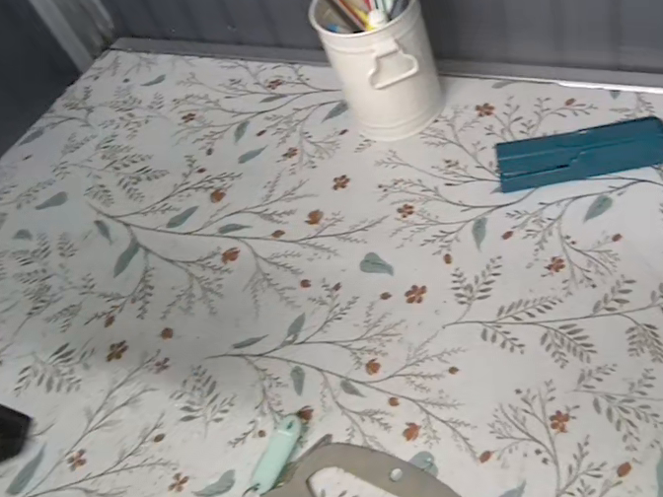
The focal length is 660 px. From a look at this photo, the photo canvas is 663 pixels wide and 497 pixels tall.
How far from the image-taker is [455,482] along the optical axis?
1.362ft

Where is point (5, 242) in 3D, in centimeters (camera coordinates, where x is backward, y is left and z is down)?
(-70.6, 28.8, -1.0)

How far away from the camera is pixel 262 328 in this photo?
53.8 cm

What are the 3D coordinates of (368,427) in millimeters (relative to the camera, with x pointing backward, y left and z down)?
(-458, -28, 110)

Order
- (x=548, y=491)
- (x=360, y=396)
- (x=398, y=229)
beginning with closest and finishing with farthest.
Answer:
(x=548, y=491) < (x=360, y=396) < (x=398, y=229)

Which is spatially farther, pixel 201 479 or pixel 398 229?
pixel 398 229

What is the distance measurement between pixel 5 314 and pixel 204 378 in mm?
213

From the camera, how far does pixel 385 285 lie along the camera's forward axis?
0.52 meters

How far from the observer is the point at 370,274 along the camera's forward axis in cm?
53.2

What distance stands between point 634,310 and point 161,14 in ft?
2.19

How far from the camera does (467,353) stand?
1.517 feet

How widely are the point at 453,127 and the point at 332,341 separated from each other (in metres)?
0.22

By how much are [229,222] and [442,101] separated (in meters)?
0.22

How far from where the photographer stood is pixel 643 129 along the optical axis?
1.579ft

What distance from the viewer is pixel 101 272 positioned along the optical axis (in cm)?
63.7

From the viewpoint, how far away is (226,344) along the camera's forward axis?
0.54m

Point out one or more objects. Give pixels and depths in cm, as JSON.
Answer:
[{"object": "keys", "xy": [277, 455], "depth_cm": 46.9}]

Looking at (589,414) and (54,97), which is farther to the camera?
(54,97)
